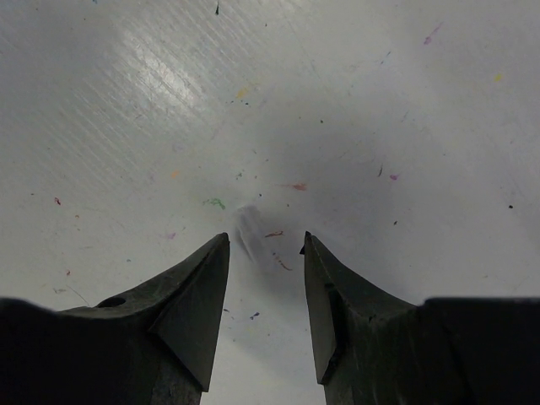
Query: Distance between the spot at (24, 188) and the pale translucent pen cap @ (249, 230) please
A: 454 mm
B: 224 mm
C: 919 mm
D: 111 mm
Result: D: 111 mm
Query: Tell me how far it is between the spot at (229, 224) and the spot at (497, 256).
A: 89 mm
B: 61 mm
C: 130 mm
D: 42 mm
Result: C: 130 mm
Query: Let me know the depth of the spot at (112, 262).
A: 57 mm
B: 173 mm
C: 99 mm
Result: B: 173 mm
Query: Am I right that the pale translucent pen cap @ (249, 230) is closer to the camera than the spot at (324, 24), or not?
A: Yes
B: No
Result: B: No
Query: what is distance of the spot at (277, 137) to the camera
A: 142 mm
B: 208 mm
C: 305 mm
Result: A: 142 mm
